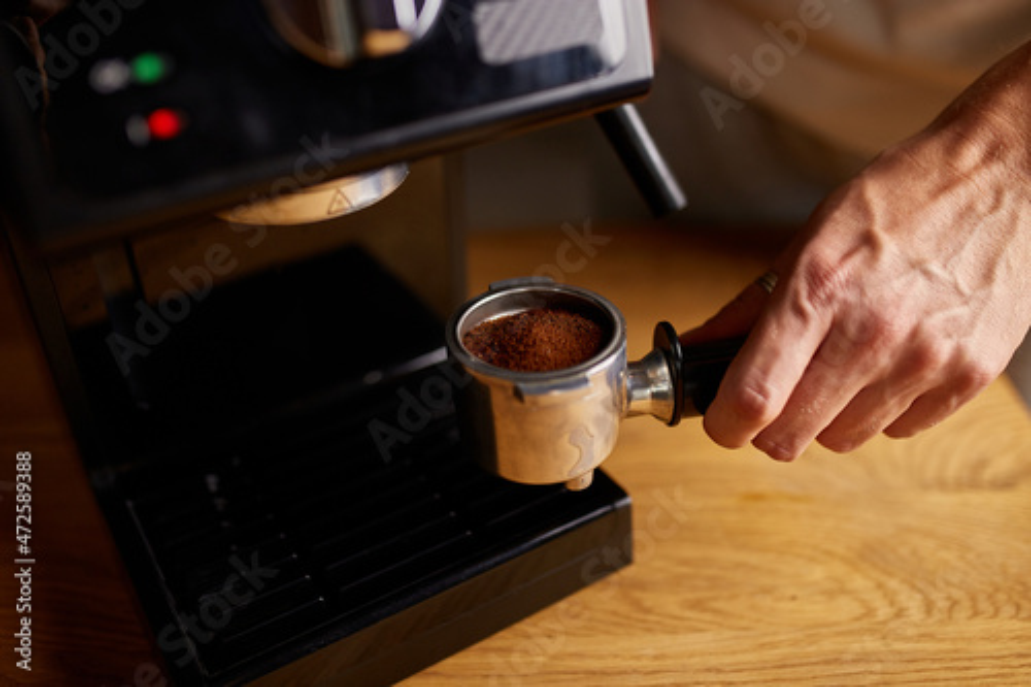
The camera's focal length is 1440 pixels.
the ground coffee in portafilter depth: 54.7 cm
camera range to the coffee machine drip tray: 61.1 cm
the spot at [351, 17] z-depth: 47.9 cm
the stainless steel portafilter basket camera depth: 52.3 cm
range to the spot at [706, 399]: 57.6 cm
